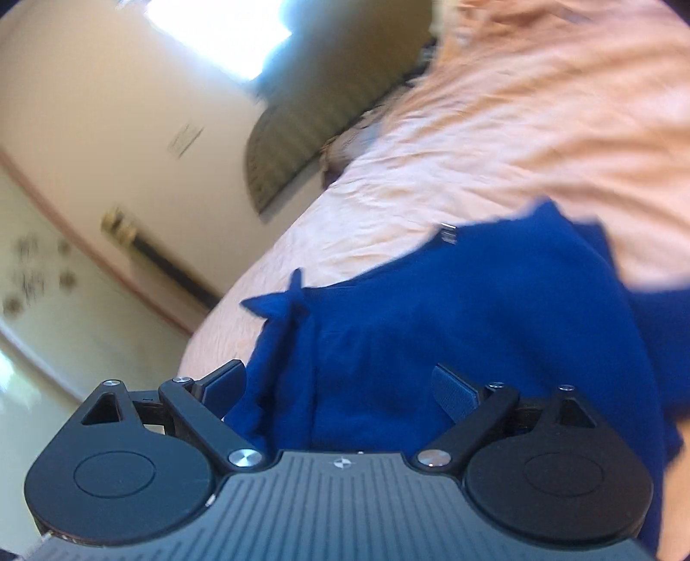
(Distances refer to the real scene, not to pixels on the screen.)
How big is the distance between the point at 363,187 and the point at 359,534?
52.4 centimetres

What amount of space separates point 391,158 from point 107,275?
1.553m

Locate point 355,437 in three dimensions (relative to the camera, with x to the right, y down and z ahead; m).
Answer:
(0.008, 0.092, 0.186)

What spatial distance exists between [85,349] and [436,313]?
132.2 centimetres

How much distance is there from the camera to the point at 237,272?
61.69 inches

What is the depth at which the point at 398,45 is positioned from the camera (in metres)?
1.279

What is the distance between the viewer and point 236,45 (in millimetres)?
1152

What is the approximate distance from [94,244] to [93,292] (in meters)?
0.302

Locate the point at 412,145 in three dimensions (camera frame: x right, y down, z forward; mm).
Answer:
(117, -240, 489)

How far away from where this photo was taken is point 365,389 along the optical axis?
207 mm

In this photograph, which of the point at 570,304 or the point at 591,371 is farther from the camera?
the point at 570,304

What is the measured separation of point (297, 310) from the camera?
323mm

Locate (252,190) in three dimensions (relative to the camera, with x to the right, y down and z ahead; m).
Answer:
(-0.420, -0.466, 1.411)

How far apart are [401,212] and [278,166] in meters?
1.189

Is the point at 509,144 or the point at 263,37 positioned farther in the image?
the point at 263,37

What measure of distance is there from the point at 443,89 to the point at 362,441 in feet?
2.181

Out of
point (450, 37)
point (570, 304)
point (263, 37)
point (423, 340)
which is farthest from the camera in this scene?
point (263, 37)

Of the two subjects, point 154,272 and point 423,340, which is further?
point 154,272

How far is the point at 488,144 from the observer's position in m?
0.318

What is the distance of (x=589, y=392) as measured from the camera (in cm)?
10.2

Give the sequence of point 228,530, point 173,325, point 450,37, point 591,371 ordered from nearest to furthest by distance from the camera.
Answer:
point 228,530, point 591,371, point 450,37, point 173,325

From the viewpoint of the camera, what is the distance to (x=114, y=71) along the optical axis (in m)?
1.012

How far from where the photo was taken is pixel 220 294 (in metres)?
1.377
